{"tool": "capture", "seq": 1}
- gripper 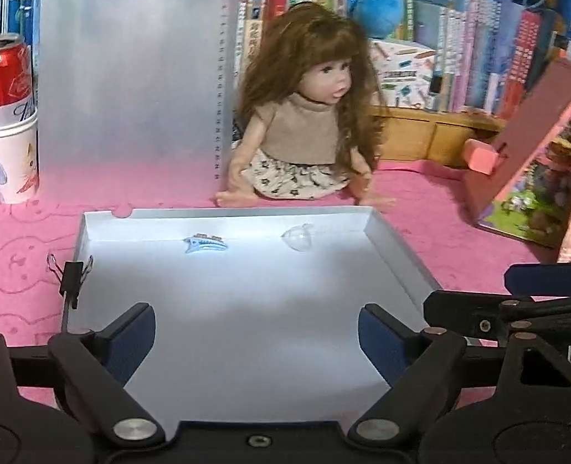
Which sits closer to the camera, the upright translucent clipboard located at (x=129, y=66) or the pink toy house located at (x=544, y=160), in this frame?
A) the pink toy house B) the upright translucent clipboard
B)
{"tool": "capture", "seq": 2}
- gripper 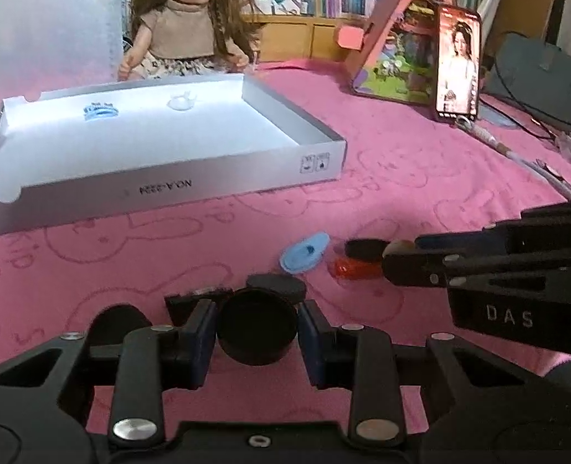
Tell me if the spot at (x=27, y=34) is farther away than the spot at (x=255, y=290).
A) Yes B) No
A)
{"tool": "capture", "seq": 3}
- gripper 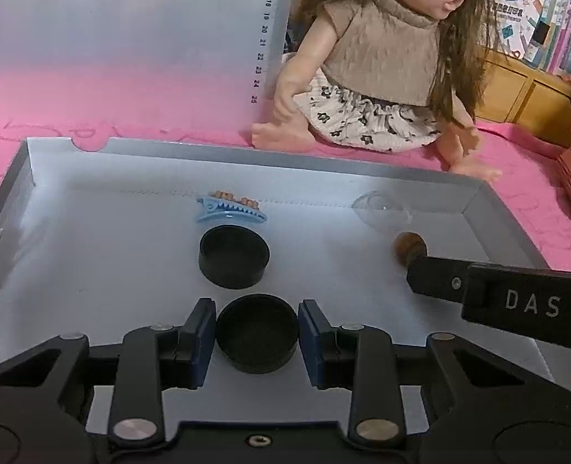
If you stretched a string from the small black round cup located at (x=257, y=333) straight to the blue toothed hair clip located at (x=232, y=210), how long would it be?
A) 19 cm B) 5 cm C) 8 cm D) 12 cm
C)
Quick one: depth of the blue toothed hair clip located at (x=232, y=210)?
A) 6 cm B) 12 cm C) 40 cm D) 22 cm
D)
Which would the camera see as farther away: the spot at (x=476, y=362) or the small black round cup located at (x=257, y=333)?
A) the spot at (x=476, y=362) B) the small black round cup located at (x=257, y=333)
B)
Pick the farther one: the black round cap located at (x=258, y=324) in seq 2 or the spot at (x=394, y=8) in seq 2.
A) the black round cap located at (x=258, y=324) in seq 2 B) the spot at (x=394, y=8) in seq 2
B)
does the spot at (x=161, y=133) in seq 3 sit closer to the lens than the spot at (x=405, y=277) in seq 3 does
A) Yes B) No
B)
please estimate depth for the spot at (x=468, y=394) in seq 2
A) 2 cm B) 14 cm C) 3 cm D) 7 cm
D)
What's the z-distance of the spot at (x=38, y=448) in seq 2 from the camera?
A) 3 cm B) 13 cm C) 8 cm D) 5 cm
D)
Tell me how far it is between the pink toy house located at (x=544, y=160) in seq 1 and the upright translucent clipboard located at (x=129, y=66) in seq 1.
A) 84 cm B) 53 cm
B)
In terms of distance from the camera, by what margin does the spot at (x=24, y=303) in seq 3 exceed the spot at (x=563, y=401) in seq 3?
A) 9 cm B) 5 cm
A)
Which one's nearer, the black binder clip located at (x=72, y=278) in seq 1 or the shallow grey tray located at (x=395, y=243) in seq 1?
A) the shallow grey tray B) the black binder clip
B)
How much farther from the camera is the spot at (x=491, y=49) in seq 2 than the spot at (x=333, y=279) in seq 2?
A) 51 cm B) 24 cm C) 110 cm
A)
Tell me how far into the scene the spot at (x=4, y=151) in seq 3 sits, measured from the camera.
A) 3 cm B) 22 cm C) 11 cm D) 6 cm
B)
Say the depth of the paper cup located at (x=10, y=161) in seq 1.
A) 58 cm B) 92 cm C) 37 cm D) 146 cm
C)
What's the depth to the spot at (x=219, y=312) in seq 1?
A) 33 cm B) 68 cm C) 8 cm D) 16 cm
A)
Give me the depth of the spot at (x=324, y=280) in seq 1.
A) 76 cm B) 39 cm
B)
